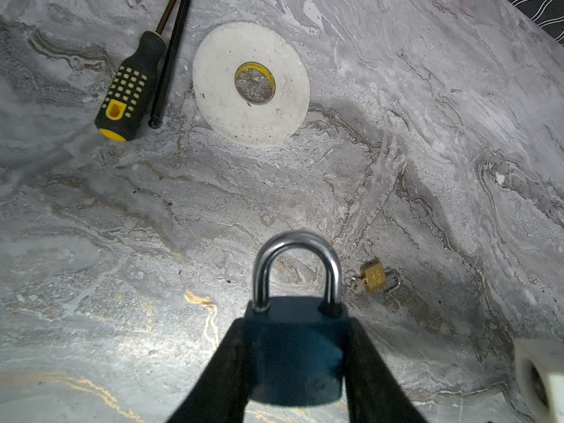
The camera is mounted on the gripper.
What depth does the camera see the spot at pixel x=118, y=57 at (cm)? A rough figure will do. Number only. 21
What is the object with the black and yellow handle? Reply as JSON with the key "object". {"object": "screwdriver"}
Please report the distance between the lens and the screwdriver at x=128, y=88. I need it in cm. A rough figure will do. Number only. 19
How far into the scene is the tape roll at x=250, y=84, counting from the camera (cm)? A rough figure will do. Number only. 24
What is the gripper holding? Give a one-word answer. Padlock
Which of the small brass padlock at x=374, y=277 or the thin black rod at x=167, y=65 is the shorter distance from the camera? thin black rod
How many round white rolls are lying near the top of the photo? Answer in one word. One
